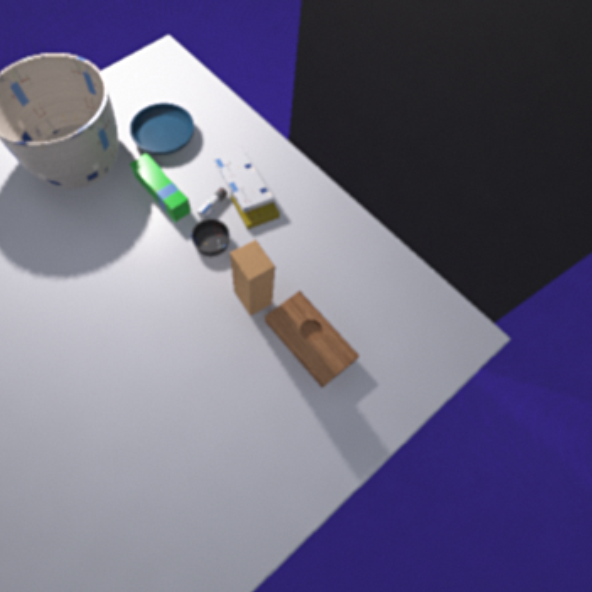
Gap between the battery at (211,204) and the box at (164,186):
10 mm
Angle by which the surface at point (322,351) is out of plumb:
90°
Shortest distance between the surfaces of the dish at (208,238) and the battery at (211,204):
10 mm
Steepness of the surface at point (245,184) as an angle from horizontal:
9°
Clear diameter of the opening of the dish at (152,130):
88 mm
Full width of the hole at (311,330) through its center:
28 mm
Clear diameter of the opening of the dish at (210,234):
48 mm
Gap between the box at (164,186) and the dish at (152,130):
13 mm
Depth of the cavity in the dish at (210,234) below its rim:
14 mm
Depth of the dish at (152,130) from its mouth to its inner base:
14 mm
